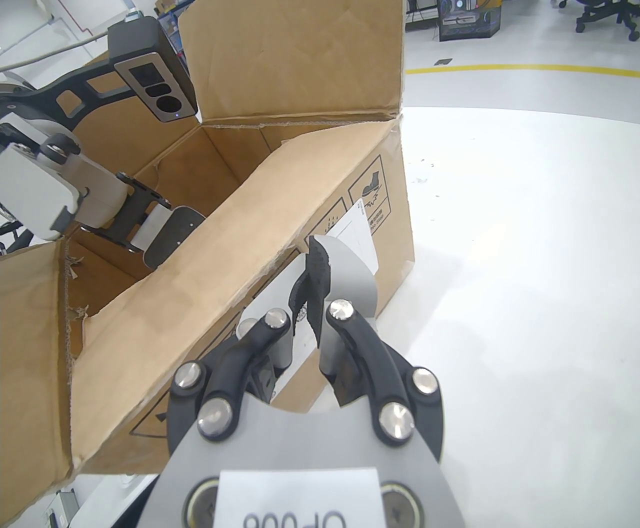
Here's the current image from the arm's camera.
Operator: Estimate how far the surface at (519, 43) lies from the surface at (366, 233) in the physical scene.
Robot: About 263.9 cm, straight-line.
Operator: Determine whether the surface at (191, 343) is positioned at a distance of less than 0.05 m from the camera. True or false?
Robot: False
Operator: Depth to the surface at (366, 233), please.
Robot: The surface at (366, 233) sits about 16.5 cm away.
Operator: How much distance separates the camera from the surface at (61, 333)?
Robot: About 14.6 cm from the camera.
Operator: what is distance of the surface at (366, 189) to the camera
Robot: Around 14.8 cm.
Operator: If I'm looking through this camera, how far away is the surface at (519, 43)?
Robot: Depth: 157.6 cm.
